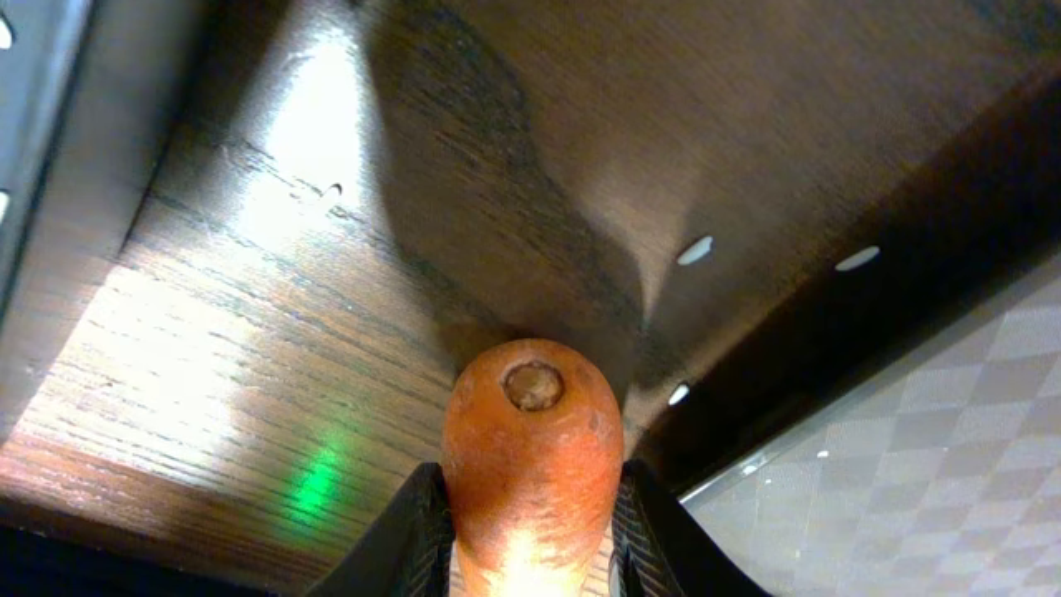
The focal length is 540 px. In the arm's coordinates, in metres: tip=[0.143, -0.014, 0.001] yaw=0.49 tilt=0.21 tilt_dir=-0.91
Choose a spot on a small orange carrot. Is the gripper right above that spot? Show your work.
Small orange carrot: pixel (531, 440)
Where the gripper would land: (529, 489)
Offset right in the image ≈ 0.000 m
Offset up in the image ≈ 0.024 m
Image right, in the arm's axes = (cos(yaw), sin(yaw)) = (cos(0.49), sin(0.49)) = (0.882, 0.471)
Image up, in the arm's axes = (-sin(yaw), cos(yaw)) = (-0.471, 0.882)
Move = offset right · image right + offset up · image up = 0.000 · (0.882, 0.471) + 0.024 · (-0.471, 0.882) = (-0.011, 0.021) m
New position = tip + move = (0.143, -0.014) + (-0.011, 0.021) = (0.132, 0.007) m
Distance to move = √((-0.011)² + 0.021²) = 0.024 m
Lined up (within 0.02 m)? 0.024 ≥ 0.02, so no
